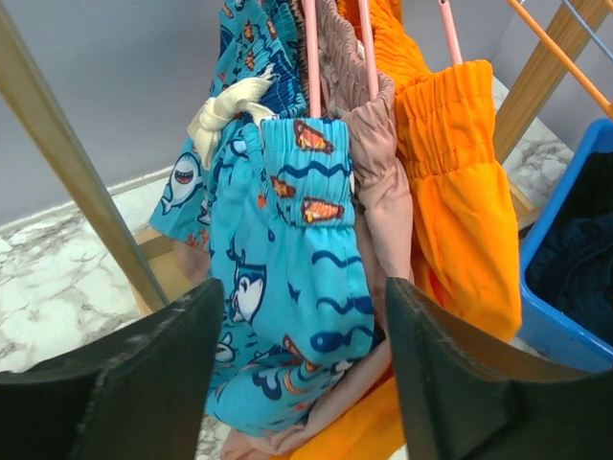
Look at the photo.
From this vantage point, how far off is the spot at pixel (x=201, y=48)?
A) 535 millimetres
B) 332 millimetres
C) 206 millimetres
A) 535 millimetres
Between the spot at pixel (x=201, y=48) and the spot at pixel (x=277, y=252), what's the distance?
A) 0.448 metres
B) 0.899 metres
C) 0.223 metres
A) 0.448 metres
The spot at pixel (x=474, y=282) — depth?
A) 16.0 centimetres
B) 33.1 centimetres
A) 16.0 centimetres
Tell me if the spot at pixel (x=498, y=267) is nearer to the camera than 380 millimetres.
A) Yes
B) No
A) Yes
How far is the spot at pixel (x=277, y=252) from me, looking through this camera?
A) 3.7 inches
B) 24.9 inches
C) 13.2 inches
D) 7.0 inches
D) 7.0 inches
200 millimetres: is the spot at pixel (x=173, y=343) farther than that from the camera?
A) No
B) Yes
A) No
